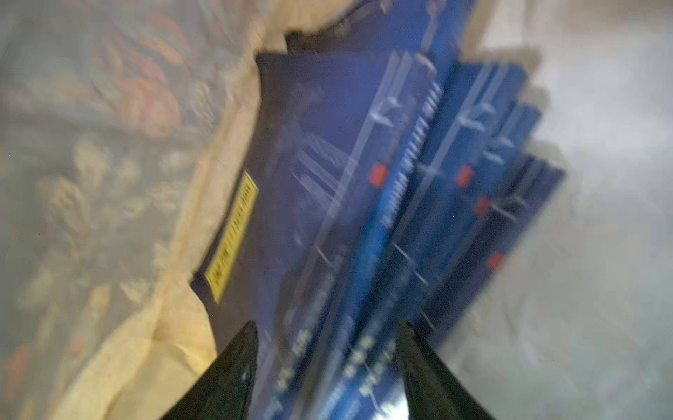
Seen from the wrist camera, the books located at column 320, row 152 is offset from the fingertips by 0.5 centimeters to the left.
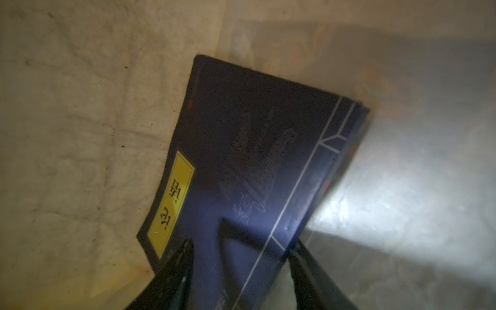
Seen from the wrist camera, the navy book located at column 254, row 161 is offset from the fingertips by 0.6 centimeters to the right.
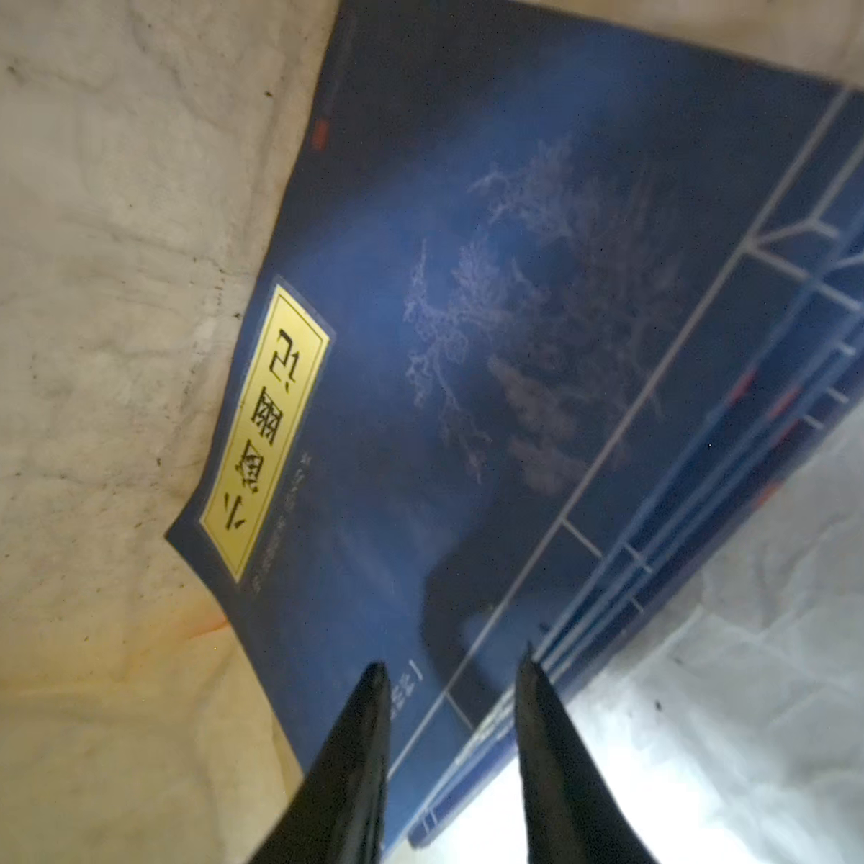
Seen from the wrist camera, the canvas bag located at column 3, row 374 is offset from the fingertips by 12.3 centimeters to the left.
